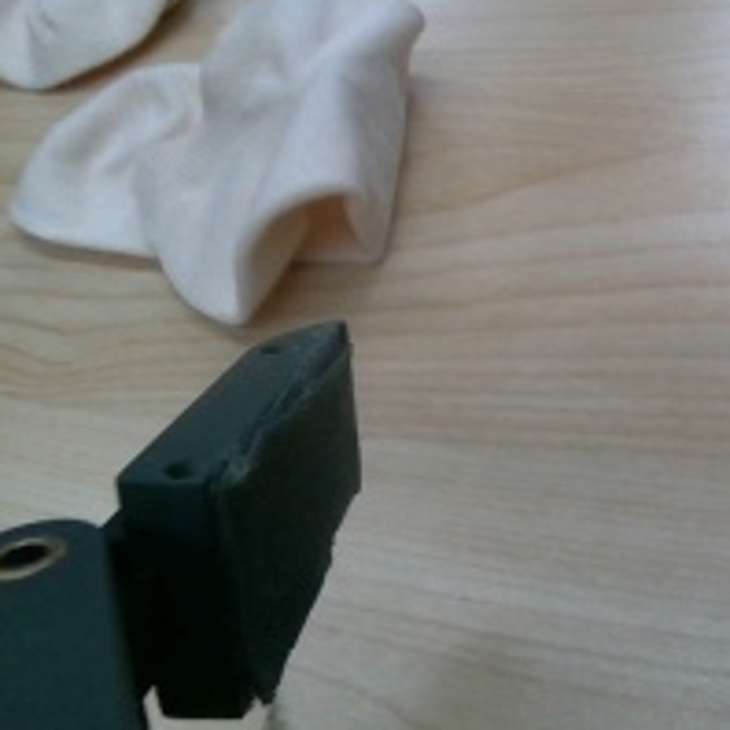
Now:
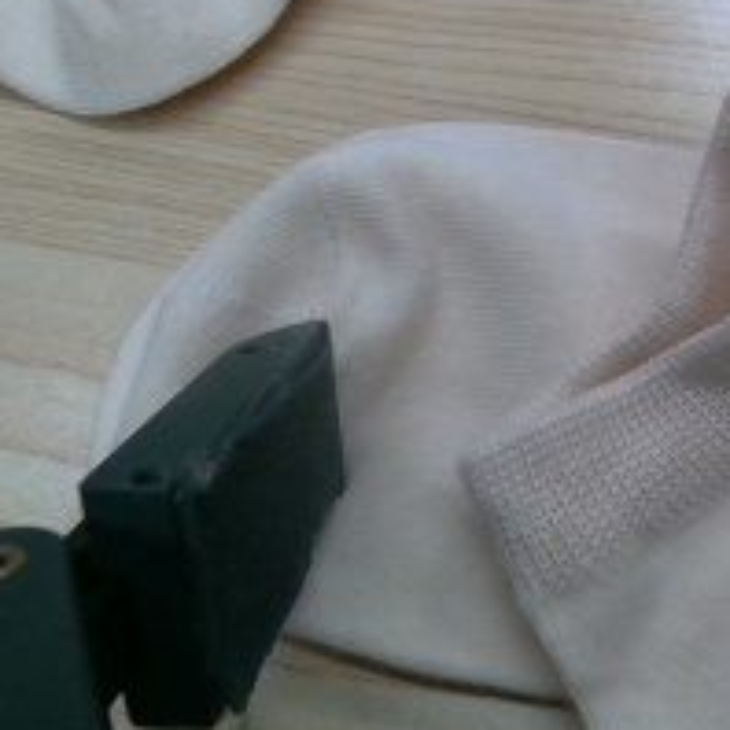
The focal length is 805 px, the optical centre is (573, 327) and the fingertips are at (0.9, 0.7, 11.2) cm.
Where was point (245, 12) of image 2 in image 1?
[125, 32]
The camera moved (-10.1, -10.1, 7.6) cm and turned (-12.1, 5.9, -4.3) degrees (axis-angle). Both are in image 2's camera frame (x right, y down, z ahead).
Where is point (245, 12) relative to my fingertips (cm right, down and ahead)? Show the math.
Match in image 1: (125, 32)
Lens distortion: small
Without the rotation = (125, 32) rotated by (12.1, -5.9, 4.3) degrees = (-19, -256)
Disparity in y = -256 - 12 = -268 px
Pixels from centre = -256 - 327 = -583 px
Depth = (focal length × move down - pixels from centre × move ahead) / disparity = (805 × (-10.1) - (-583) × 7.6) / (-268) = (-8130.5 - (-4430.8)) / (-268) = -3699.7 / (-268) = 13.8 cm
Right of the camera = (x - centre x) × depth / focal length = (245 - 573) × 13.8 / 805 = -5.6 cm
Down from the camera = (y - centre y) × depth / focal length = (12 - 327) × 13.8 / 805 = -5.4 cm
Offset = (right, down, depth) - fingertips = (-5.6, -5.4, 13.8) - (0.9, 0.7, 11.2) = (-6.5, -6.1, 2.6) cm
Between the fingers? no
